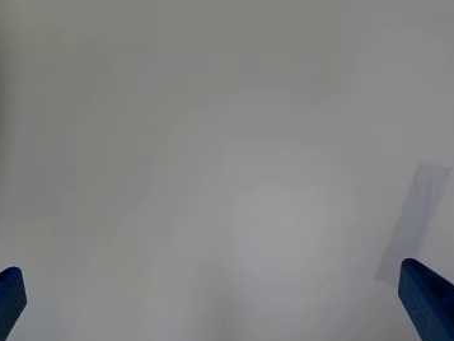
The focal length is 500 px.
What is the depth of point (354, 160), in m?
0.337
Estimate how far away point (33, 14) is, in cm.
42.4
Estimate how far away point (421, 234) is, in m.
0.316
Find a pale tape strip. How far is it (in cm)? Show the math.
Pixel: (412, 224)
Opposite edges: (389, 284), (435, 165)
Apparent size = sqrt((435 - 389)^2 + (284 - 165)^2) = 128 px
Real size ≈ 8.2 cm
Distance from the camera = focal length * real size / apparent size = 500 * 8.2 / 128 = 32.0 cm
